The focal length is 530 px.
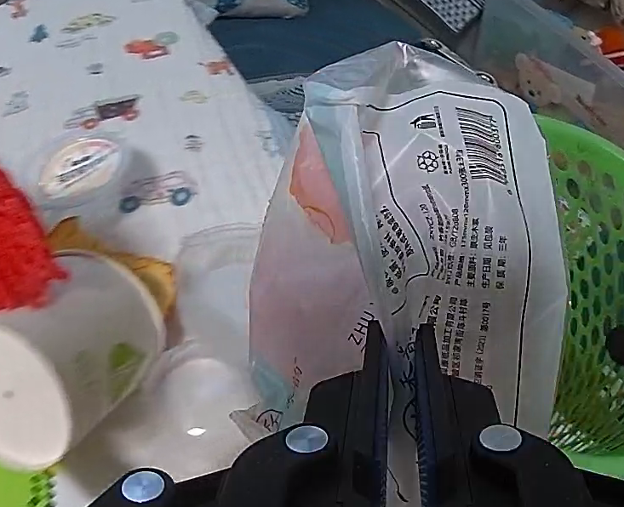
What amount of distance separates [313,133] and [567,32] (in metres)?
0.623

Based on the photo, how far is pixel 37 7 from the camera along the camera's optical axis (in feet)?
1.385

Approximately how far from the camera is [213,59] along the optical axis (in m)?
0.385

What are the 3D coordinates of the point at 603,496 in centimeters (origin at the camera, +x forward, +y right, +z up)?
(6.8, 4.4, -4.0)

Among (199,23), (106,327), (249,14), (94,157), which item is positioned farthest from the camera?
(249,14)

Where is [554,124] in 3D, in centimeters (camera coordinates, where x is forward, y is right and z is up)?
(36.3, 18.5, 9.8)

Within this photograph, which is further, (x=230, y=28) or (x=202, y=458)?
(x=230, y=28)

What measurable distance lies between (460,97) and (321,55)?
0.849 meters

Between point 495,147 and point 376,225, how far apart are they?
1.67 inches

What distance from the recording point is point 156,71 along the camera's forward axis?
14.61 inches

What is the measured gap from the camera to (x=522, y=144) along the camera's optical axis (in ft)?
0.457

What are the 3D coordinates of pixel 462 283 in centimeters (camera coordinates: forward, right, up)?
(12.9, 3.8, -0.8)

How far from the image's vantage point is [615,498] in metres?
0.066

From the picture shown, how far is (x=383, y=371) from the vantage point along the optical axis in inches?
4.13

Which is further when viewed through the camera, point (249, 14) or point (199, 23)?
point (249, 14)

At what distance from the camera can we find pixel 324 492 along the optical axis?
7.5 centimetres

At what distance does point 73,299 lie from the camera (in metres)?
0.175

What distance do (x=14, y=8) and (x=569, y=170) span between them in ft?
1.768

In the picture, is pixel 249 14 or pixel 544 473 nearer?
pixel 544 473

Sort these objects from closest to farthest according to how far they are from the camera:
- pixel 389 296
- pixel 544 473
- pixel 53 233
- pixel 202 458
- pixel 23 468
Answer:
pixel 544 473 < pixel 389 296 < pixel 23 468 < pixel 202 458 < pixel 53 233

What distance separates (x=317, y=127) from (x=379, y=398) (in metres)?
0.071

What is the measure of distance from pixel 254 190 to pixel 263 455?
0.796 feet

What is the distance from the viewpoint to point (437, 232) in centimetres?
13.0
